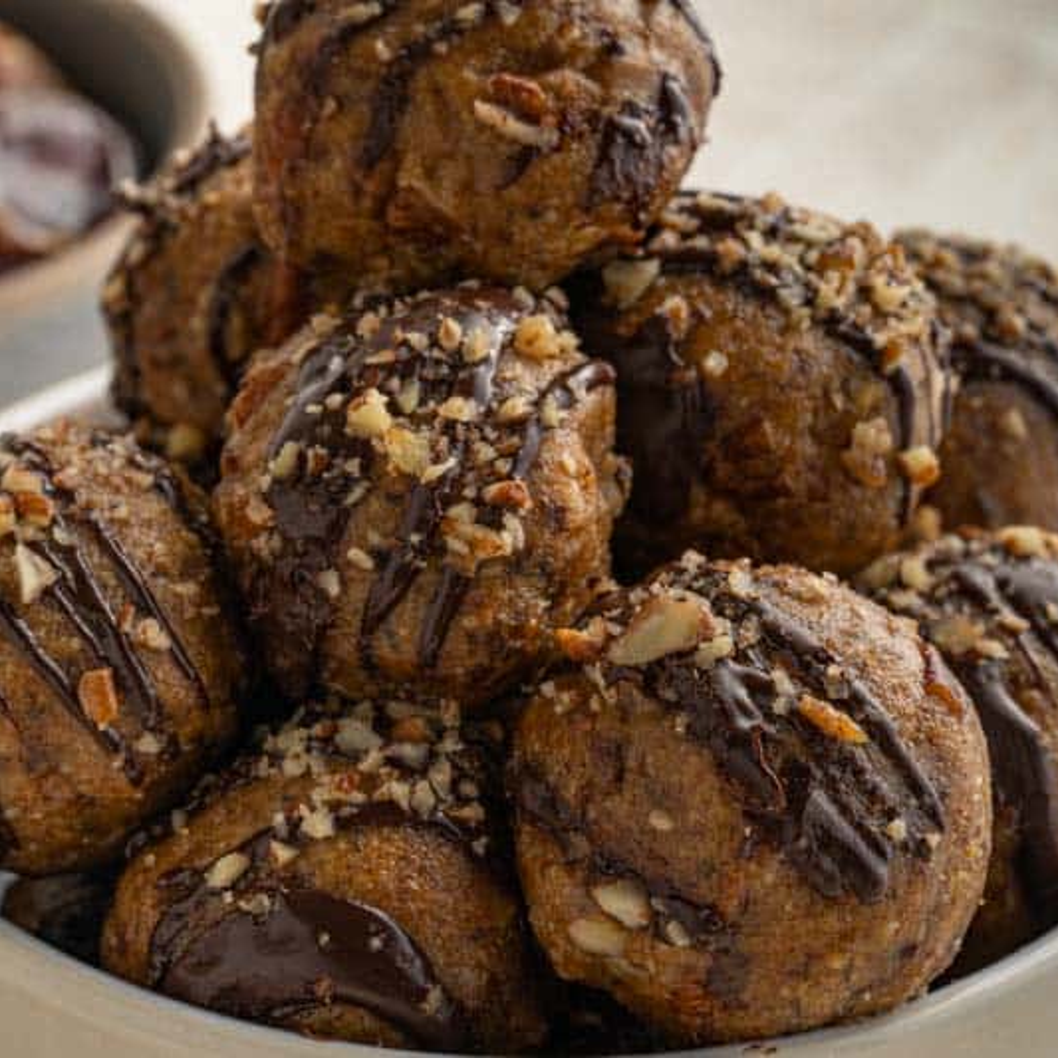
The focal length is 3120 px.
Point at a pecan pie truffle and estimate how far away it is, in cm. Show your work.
Position in the image: (751, 804)
Edge pixels: (556, 673), (957, 947)
Size in pixels = sqrt((957 - 556)^2 + (947 - 673)^2) = 486 px
Real size ≈ 3.5 cm
Depth = focal length * real size / size in pixels = 3120 * 3.5 / 486 = 22.5 cm
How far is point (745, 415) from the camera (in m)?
0.248
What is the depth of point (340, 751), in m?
0.238
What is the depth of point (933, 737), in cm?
22.8
